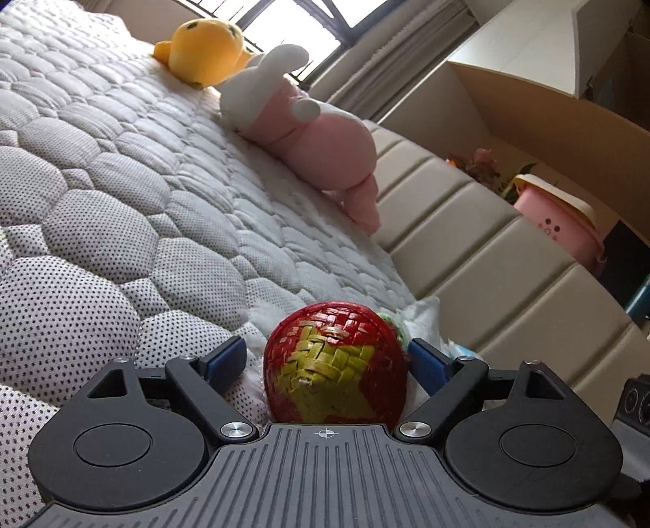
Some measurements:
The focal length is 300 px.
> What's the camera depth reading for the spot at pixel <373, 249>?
The spot at pixel <373, 249> sits about 675 mm away.
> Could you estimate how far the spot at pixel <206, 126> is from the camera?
The depth is 453 mm.
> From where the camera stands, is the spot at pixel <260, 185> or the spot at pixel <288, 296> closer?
The spot at pixel <288, 296> is closer to the camera.
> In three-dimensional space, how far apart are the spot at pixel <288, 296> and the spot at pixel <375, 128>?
Straight line: 1104 mm.
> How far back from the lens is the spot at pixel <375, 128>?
1142 mm.
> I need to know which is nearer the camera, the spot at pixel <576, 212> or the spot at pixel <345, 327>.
The spot at pixel <345, 327> is the nearer one.
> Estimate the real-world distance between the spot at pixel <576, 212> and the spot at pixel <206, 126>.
Best guess: 856 mm.
